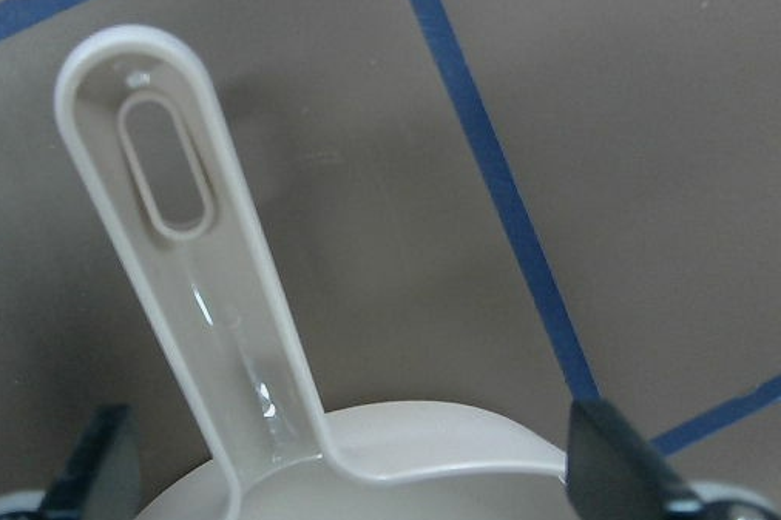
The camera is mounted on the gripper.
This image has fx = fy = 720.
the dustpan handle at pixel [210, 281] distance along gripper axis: 87 mm
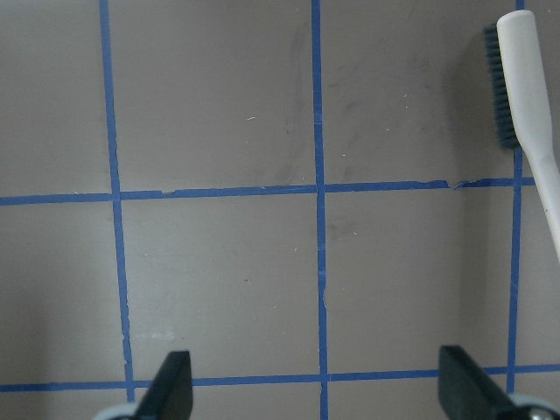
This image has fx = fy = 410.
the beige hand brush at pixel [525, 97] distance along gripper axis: 279 mm
